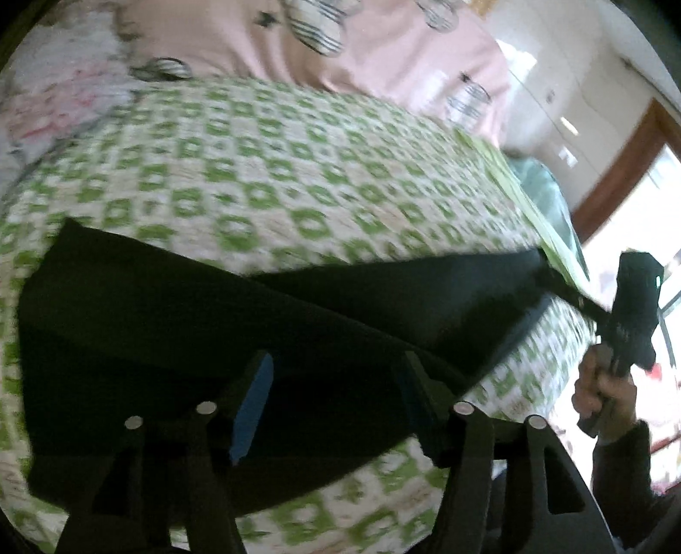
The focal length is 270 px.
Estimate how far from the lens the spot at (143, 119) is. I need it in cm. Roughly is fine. 25 cm or so.
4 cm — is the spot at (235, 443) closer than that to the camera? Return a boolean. False
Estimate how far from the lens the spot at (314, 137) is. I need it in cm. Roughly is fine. Depth: 38 cm.
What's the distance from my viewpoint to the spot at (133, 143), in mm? About 229 mm.
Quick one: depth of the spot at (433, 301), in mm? About 247 mm from the camera.
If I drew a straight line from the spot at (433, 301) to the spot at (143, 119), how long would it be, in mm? They're about 443 mm apart.
